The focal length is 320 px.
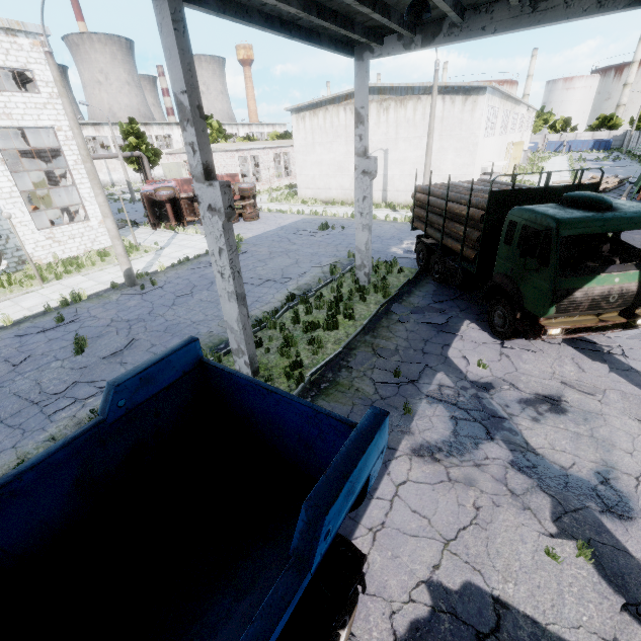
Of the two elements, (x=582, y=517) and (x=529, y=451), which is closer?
(x=582, y=517)

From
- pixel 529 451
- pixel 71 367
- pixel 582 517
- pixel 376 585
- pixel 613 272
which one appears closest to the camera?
pixel 376 585

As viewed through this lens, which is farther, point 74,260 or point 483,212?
point 74,260

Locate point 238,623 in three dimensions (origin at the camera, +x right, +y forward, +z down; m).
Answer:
(-0.70, 2.80, 2.60)

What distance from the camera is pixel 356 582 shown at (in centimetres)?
352

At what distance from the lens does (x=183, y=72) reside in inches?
218

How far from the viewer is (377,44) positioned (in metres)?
9.35

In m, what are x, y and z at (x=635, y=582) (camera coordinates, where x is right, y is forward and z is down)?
(4.27, 4.39, 3.55)

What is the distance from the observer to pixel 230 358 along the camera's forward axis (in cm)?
953

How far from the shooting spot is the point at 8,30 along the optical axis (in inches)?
625

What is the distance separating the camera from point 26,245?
18.3 m

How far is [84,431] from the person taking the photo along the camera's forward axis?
337cm

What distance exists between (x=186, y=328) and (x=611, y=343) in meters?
12.9

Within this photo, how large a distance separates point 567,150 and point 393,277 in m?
84.6

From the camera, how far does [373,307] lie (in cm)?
1188

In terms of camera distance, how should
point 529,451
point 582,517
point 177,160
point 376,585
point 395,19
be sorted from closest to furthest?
point 376,585, point 582,517, point 529,451, point 395,19, point 177,160

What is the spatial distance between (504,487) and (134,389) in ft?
19.9

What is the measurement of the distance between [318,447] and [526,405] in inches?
232

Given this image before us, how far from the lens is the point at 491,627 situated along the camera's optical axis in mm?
4087

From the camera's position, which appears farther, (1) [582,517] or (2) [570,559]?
(1) [582,517]

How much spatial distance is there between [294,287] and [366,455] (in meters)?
11.7

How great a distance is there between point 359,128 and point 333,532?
1196 cm

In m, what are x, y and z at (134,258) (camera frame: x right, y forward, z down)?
(-10.72, 18.70, -3.56)
